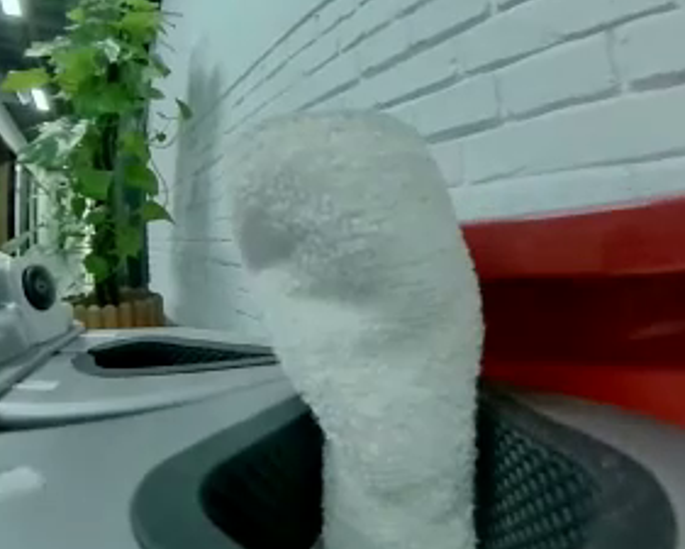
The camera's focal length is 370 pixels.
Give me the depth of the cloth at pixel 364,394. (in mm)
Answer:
72
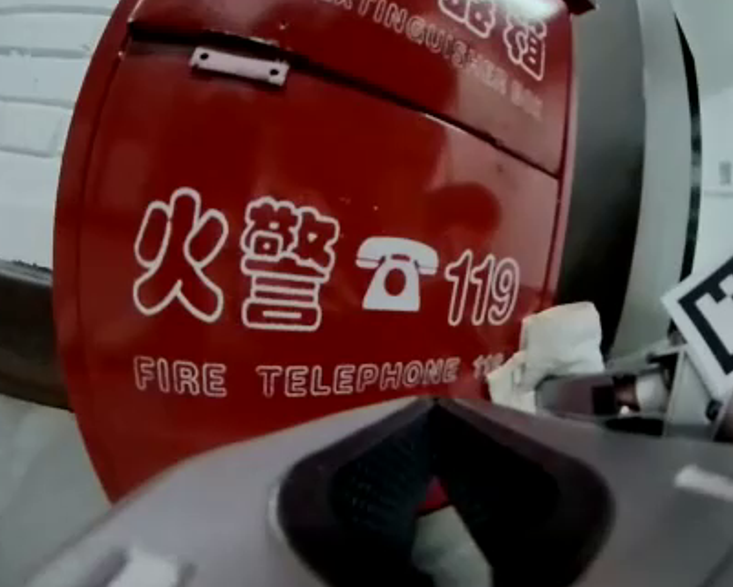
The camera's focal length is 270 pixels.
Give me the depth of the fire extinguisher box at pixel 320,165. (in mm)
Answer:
125
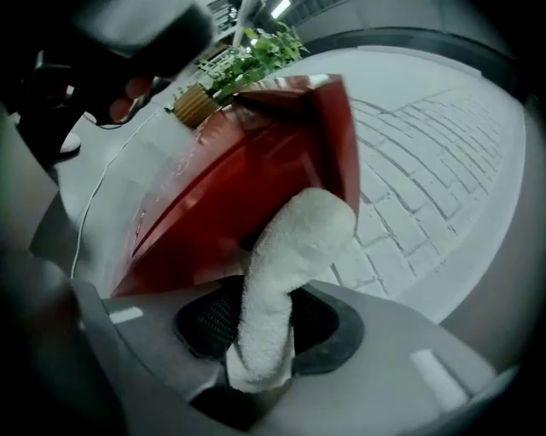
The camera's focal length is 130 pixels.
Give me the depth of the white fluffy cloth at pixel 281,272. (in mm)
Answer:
72
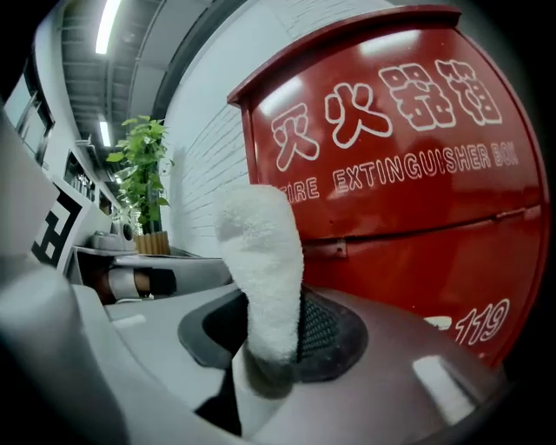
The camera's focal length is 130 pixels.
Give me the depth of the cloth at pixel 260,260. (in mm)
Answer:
72
